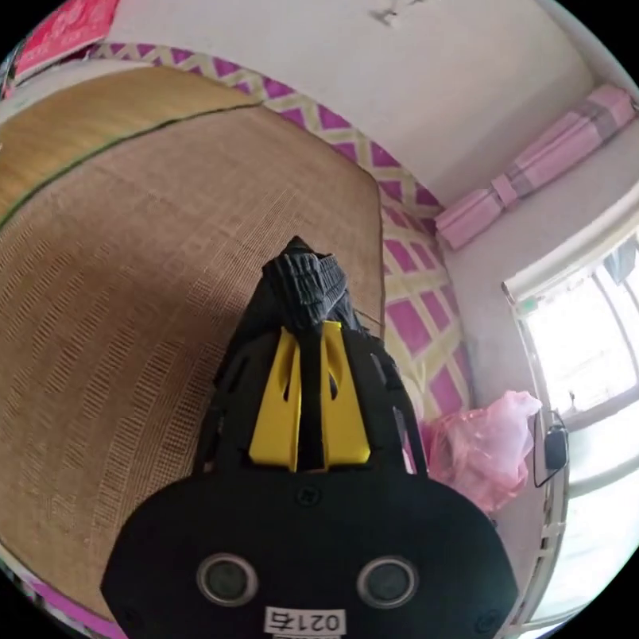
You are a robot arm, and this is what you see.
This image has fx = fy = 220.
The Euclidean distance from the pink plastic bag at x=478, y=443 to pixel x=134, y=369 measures 35.4 inches.
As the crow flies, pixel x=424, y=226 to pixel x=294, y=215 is 55.9 inches.
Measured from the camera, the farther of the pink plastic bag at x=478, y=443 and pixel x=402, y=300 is pixel x=402, y=300.
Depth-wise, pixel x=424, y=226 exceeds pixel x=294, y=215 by 37.6 inches.
